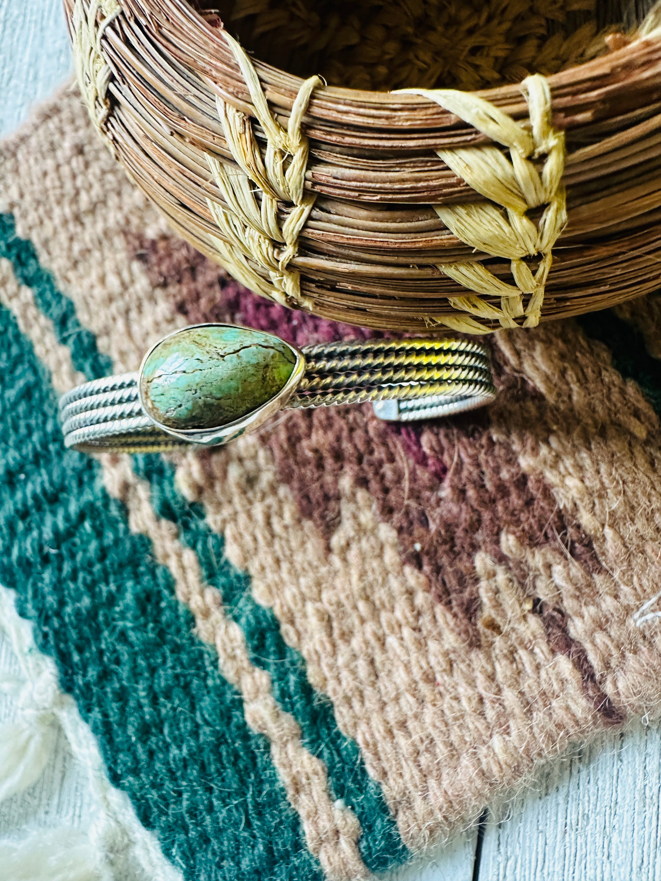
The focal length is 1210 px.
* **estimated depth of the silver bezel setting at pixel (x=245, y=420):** 17.0 centimetres
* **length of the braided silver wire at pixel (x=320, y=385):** 6.4 centimetres
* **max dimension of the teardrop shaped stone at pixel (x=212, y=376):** 2.2 centimetres
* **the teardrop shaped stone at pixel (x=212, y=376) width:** 1.4 centimetres
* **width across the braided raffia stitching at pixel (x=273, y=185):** 1.3 centimetres
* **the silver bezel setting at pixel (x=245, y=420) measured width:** 1.7 centimetres
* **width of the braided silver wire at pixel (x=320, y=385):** 0.8 centimetres
